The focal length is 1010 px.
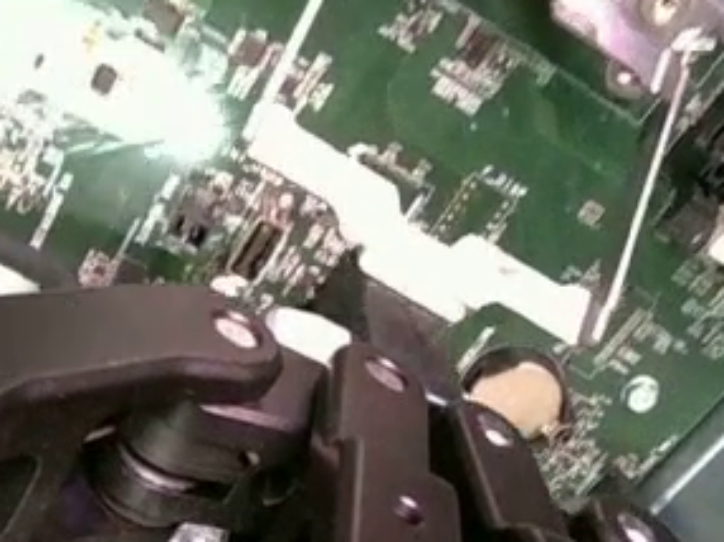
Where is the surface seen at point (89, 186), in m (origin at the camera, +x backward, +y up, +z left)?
(-0.195, 0.016, 0.053)

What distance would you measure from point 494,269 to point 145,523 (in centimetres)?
11.4

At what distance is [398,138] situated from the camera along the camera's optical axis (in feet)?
0.633

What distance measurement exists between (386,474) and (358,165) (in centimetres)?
10.6

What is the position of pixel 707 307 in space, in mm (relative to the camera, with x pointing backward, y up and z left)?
(-210, -8, -70)

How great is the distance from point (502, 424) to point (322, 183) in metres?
0.079

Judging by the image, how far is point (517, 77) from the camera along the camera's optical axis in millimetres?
189

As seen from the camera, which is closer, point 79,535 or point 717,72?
point 79,535

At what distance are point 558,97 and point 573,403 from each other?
0.068 metres

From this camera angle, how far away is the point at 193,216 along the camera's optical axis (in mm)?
198

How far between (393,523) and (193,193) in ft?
0.391

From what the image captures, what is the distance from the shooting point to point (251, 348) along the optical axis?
115mm

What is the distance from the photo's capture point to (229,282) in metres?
0.192

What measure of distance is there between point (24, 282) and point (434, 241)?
0.090m

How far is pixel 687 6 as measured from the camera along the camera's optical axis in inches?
7.06

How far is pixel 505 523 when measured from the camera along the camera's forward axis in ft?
0.344

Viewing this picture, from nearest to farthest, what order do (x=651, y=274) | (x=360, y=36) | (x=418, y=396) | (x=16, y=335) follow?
1. (x=16, y=335)
2. (x=418, y=396)
3. (x=360, y=36)
4. (x=651, y=274)

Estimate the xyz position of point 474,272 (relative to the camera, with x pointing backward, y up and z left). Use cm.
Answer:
(-20.4, -0.1, -2.2)

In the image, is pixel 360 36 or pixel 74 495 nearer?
pixel 74 495

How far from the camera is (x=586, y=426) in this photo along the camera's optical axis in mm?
222

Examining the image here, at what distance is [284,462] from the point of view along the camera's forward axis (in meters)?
0.112

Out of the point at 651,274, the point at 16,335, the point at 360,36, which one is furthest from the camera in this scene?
the point at 651,274

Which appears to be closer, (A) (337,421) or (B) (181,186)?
(A) (337,421)
